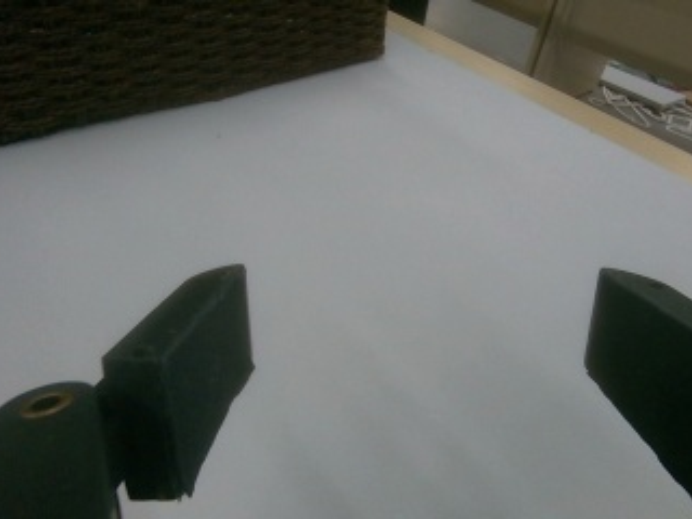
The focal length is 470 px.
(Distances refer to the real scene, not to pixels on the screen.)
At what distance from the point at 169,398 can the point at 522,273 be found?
23.7 cm

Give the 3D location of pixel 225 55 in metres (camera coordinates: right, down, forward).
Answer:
(-0.094, -0.162, 0.378)

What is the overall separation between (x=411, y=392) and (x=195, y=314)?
5.96 inches

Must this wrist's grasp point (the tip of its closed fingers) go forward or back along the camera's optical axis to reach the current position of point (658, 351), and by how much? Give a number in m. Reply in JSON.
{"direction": "back", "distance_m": 0.035}

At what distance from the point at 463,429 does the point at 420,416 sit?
0.019 metres

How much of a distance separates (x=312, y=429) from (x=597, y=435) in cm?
12.4

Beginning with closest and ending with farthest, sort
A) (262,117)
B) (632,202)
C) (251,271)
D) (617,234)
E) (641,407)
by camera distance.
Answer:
(641,407) < (251,271) < (617,234) < (632,202) < (262,117)

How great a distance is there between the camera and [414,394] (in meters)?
0.209

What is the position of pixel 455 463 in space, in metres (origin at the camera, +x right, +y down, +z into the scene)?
(0.045, 0.083, 0.188)

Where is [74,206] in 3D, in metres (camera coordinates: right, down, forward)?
(-0.160, -0.031, 0.288)

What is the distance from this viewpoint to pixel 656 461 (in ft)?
0.627

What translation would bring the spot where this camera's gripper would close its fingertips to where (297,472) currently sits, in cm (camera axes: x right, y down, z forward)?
(-3.5, 7.6, 7.2)

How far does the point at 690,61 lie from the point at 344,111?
4.682 feet

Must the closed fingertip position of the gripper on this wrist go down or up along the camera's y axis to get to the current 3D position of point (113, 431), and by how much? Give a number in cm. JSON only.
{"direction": "down", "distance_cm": 1.8}

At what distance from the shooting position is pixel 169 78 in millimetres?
363

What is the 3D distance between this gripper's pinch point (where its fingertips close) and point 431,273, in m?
0.157

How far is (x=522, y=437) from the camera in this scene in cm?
19.7

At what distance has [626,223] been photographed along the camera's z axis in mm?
308

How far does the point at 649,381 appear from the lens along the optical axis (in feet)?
0.259

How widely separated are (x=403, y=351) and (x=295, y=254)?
86 millimetres

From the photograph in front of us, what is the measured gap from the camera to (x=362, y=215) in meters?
0.298

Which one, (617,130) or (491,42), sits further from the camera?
(491,42)

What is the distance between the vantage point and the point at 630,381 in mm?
84

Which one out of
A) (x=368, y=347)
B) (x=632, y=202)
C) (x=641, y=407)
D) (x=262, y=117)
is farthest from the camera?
(x=262, y=117)

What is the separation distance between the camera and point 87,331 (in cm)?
22.6

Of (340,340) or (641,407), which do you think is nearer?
(641,407)

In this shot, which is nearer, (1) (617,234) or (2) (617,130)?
(1) (617,234)
